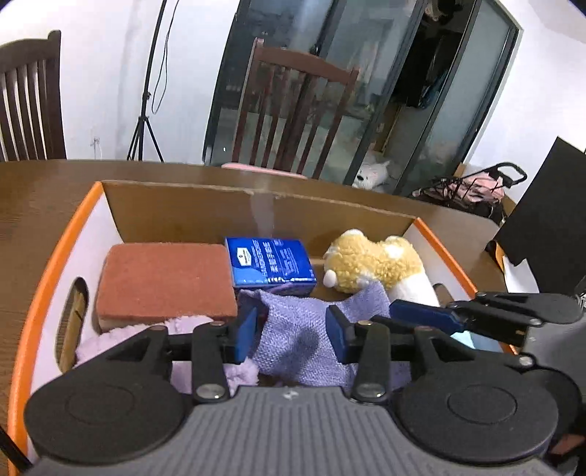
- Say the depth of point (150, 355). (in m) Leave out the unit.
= 0.07
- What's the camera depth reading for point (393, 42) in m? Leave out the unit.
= 1.45
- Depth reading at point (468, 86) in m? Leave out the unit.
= 1.71
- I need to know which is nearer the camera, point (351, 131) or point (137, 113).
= point (137, 113)
